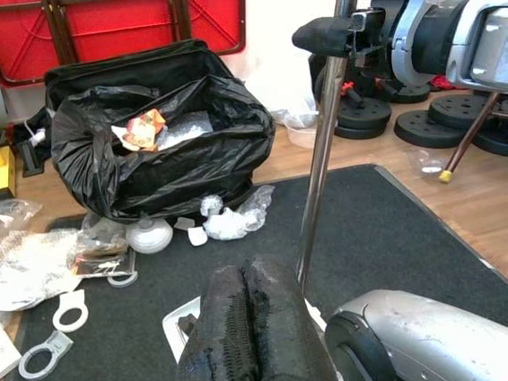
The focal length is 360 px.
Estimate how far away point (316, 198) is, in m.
0.462
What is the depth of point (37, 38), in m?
1.126
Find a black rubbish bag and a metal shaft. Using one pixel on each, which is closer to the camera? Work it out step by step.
Black rubbish bag: pixel (124, 186), depth ≈ 77.4 cm
Metal shaft: pixel (335, 66), depth ≈ 34.4 cm
Depths: 34.4 < 77.4
Closer: metal shaft
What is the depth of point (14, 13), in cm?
107.4
